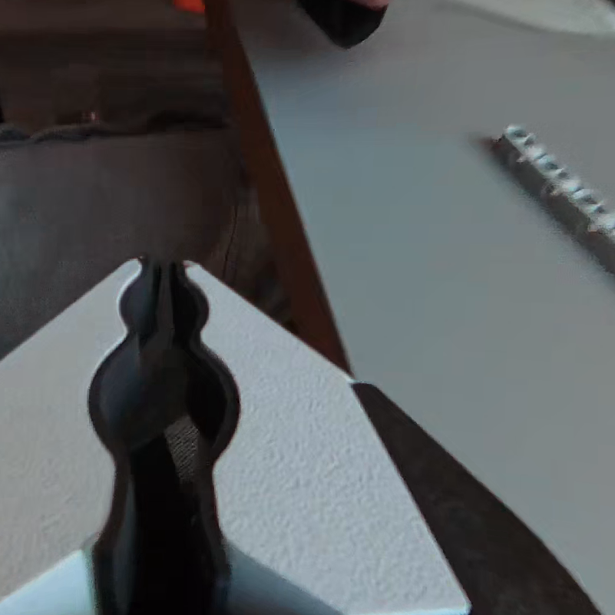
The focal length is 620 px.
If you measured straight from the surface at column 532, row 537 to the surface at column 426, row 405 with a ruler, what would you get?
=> 0.082 m
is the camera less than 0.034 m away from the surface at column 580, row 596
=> Nope
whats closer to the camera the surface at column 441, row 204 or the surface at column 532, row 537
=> The surface at column 532, row 537
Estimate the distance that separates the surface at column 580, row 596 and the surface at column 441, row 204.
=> 0.148 m
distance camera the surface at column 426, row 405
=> 0.161 m
